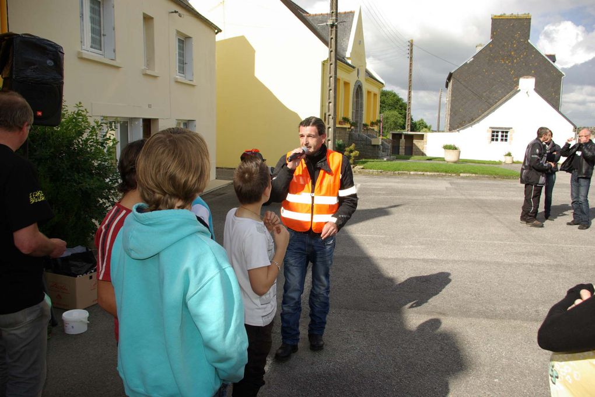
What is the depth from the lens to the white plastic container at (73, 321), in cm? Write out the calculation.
Opposite edges: (62, 321), (89, 321)
True size across the view ≈ 24.4 cm
Size in the image = 89 − 62 = 27 px
Focal length ≈ 460 px
Depth = focal length × true size ÷ size in the image = 460 × 24.4 ÷ 27 = 415.7 cm
